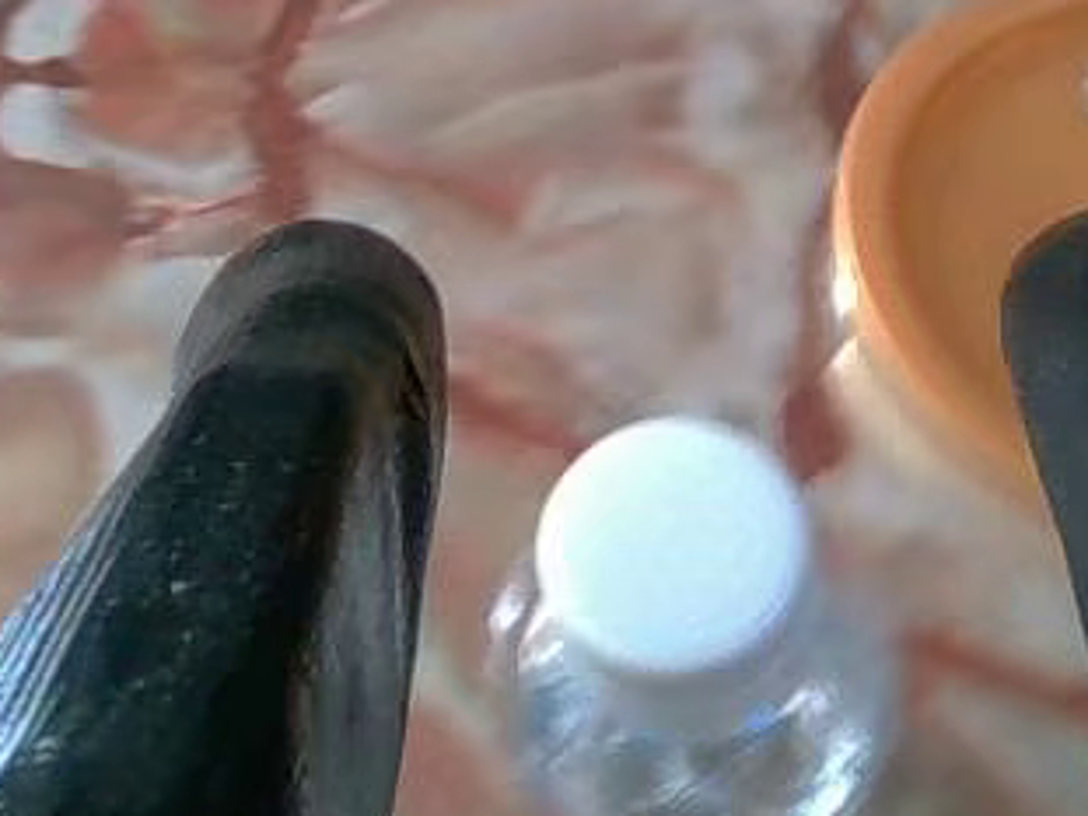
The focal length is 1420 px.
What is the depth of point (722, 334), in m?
0.32
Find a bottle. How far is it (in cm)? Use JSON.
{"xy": [701, 695], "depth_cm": 14.8}
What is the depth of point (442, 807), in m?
0.27
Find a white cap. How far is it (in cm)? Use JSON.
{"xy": [676, 541], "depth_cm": 15.0}
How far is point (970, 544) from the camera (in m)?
0.29
